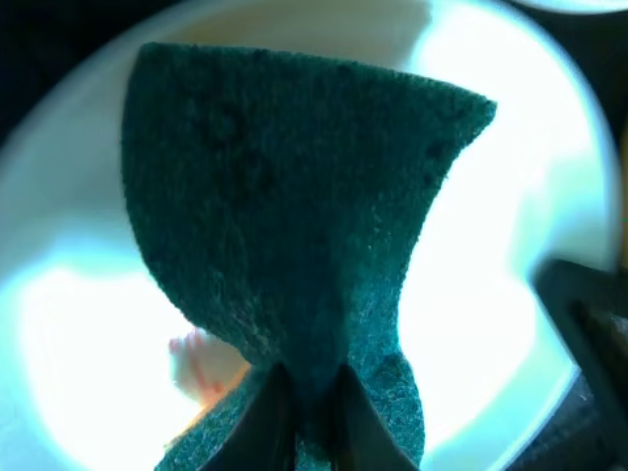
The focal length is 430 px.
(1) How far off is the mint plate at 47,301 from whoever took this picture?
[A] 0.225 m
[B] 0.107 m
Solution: B
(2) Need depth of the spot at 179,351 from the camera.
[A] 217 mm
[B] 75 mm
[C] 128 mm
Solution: C
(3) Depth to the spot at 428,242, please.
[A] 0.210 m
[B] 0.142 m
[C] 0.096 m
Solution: B
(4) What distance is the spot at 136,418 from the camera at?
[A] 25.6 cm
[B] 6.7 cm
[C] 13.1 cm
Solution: C
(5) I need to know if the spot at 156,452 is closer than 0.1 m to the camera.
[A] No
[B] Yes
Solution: A
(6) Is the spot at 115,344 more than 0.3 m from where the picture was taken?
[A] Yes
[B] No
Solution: B
